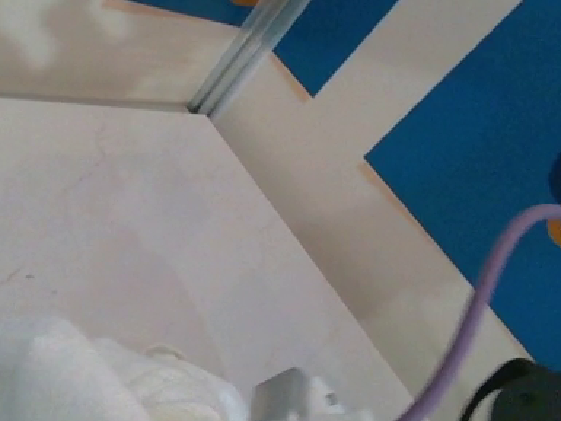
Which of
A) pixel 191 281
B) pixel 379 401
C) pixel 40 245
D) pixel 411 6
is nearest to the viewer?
pixel 40 245

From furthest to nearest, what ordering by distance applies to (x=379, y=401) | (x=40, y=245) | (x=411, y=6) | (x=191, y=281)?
(x=411, y=6) > (x=379, y=401) > (x=191, y=281) > (x=40, y=245)

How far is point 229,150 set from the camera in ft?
2.73

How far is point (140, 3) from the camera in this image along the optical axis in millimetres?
653

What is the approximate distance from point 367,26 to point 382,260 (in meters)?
0.30

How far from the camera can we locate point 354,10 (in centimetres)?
77.0

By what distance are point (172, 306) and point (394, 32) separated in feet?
1.46

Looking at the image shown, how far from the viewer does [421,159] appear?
74.1 centimetres

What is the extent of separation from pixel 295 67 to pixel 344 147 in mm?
136

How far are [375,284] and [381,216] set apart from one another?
0.09 metres

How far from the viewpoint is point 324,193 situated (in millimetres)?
812

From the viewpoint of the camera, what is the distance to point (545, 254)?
67.6cm

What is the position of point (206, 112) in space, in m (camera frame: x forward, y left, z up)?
(0.890, 0.116, 0.150)

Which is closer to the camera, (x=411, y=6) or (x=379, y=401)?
(x=379, y=401)

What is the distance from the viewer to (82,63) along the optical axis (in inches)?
26.11

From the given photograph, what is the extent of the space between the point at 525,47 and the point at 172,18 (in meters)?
0.40

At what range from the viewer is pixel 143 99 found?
797 millimetres

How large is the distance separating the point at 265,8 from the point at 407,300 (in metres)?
0.44

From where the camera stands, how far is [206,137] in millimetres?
815

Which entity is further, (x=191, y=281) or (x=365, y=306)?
(x=365, y=306)

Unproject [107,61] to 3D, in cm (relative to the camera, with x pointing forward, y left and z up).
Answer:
(69.0, 21.1, 18.1)

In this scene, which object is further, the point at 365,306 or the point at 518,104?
the point at 365,306

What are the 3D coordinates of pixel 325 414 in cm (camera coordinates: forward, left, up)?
(23.7, -1.9, -8.5)
